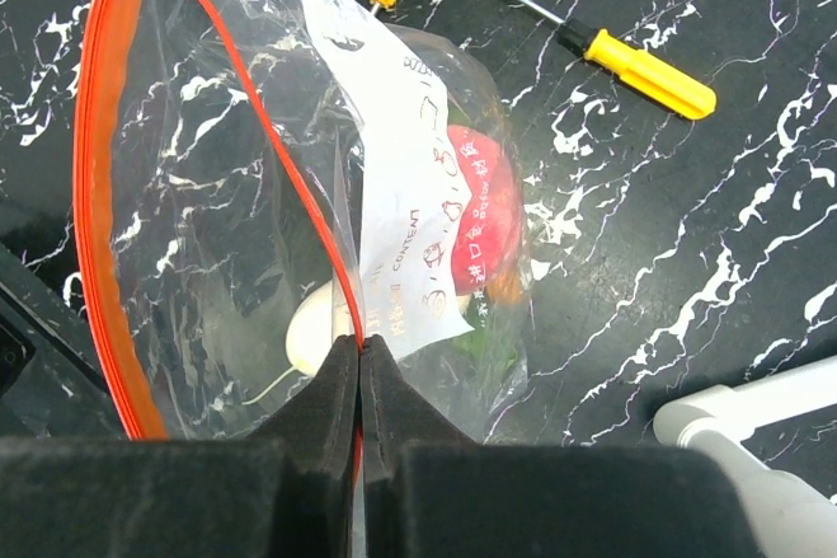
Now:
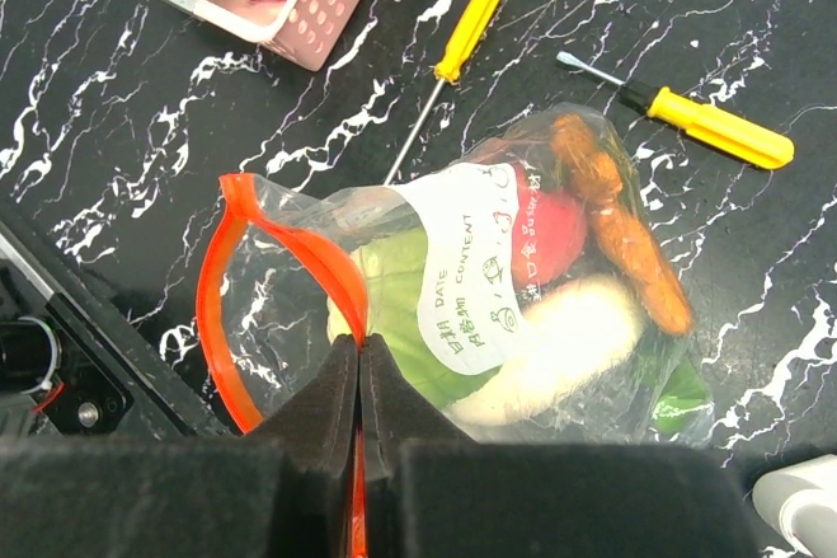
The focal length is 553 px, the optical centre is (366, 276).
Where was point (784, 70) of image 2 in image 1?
[712, 20]
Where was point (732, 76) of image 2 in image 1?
[665, 23]
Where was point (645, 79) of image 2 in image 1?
[584, 19]
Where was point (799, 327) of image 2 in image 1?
[704, 271]
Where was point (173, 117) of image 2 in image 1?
[65, 28]
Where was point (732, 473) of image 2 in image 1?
[637, 405]
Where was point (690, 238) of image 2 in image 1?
[616, 184]
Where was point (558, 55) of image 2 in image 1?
out of view
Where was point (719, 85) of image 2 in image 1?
[653, 31]
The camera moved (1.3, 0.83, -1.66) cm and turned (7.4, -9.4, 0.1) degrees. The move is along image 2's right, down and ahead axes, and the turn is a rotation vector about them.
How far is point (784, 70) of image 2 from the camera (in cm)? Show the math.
In image 1: (712, 20)
Lens distortion: small
Corrected for the turn = (712, 20) rotated by (-7.4, 9.4, -0.1) degrees = (829, 76)
Parallax in x = 829 - 784 = 45 px
Pixels from centre = 829 - 366 = 463 px
Depth = (focal length × move right - pixels from centre × move ahead) / parallax = (553 × 1.3 - 463 × (-1.66)) / 45 = (718.9 - (-768.58)) / 45 = 1487.48 / 45 = 33.1 cm
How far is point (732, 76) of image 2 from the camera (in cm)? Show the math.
In image 1: (665, 23)
Lens distortion: small
Corrected for the turn = (665, 23) rotated by (-7.4, 9.4, -0.1) degrees = (774, 82)
Parallax in x = 774 - 732 = 42 px
Pixels from centre = 774 - 366 = 408 px
Depth = (focal length × move right - pixels from centre × move ahead) / parallax = (553 × 1.3 - 408 × (-1.66)) / 42 = (718.9 - (-677.28)) / 42 = 1396.18 / 42 = 33.2 cm
